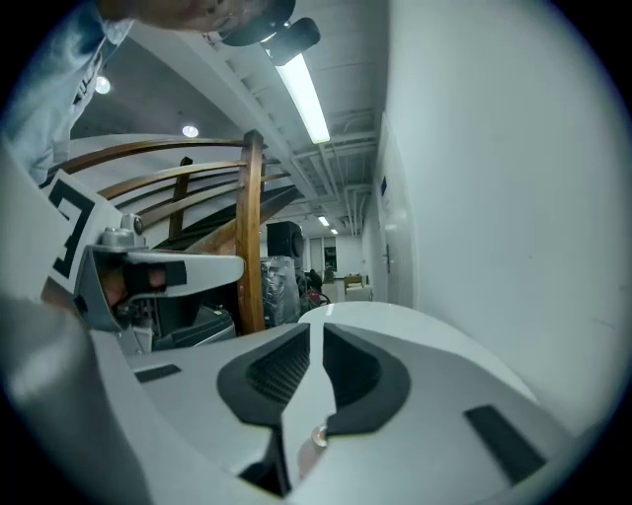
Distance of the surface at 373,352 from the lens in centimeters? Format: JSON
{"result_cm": 5.9}

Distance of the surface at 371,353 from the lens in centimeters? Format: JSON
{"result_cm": 5.9}

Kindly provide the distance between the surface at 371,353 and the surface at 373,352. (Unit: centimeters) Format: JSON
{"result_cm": 0.1}

